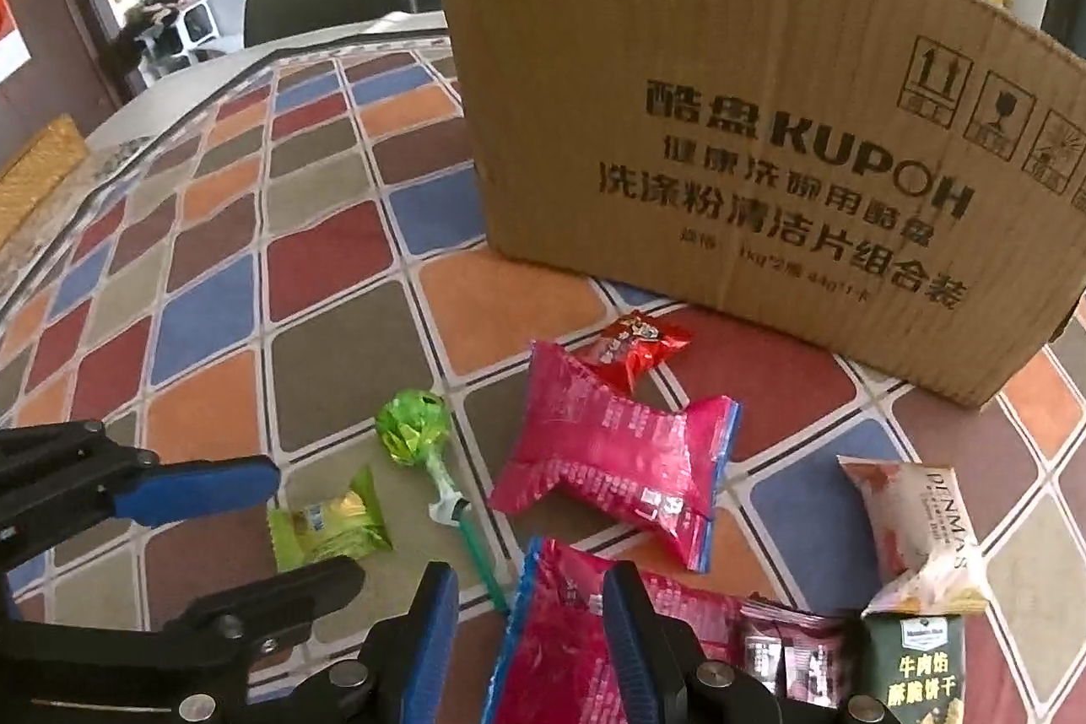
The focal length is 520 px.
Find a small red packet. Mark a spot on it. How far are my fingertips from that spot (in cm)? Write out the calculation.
Where the fingertips would meet: pixel (534, 580), depth: about 12.9 cm
Small red packet: pixel (637, 345), depth: about 17.5 cm
Ahead = object depth - fingertip depth = 17.5 - 12.9 = 4.6 cm
Right of the fingertips: about 3.6 cm
Down from the fingertips: about -6.8 cm
Distance = sqrt(ahead^2 + right^2 + down^2) = sqrt(4.6^2 + 3.6^2 + (-6.8)^2) = 9.0 cm
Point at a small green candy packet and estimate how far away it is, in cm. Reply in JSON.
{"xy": [329, 522], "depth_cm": 15.4}
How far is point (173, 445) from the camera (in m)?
0.195
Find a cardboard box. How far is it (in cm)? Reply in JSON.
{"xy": [776, 176], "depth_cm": 13.0}
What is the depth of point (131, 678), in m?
0.075
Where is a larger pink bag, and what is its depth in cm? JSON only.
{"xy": [607, 463], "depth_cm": 14.0}
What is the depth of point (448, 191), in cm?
25.8
